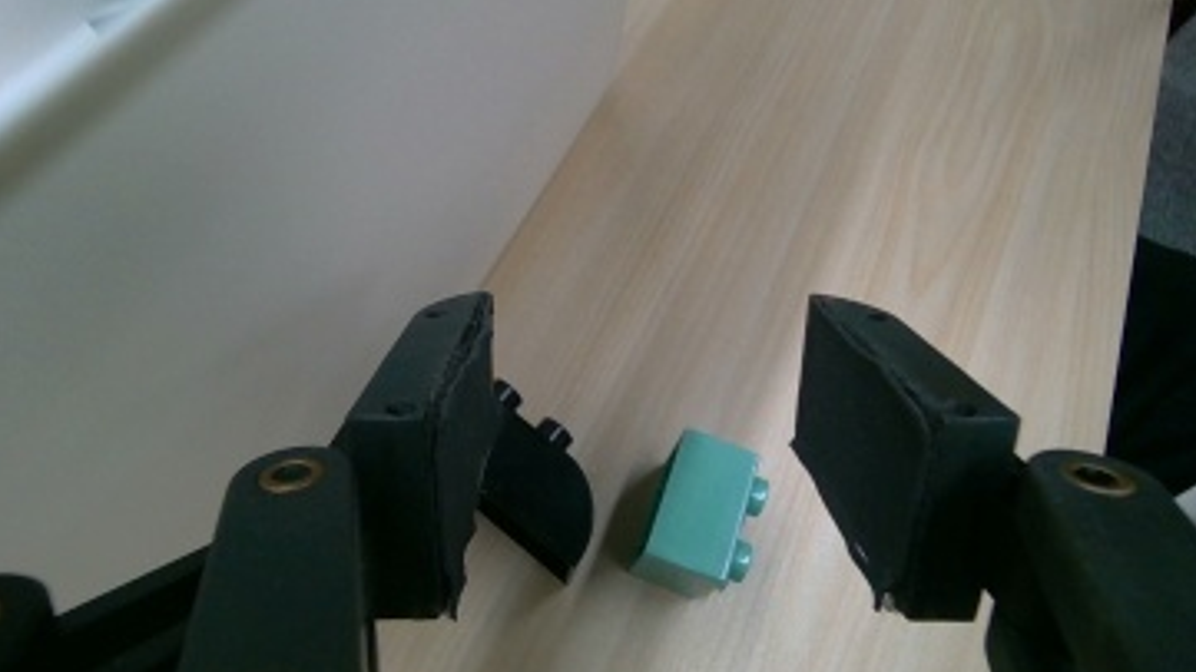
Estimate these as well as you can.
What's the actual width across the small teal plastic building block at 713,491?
I'd say 1.9 centimetres.
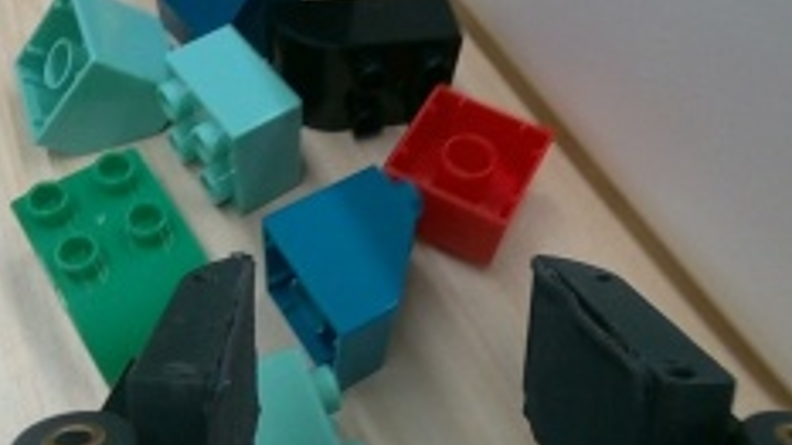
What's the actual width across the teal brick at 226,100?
I'd say 4.2 centimetres.
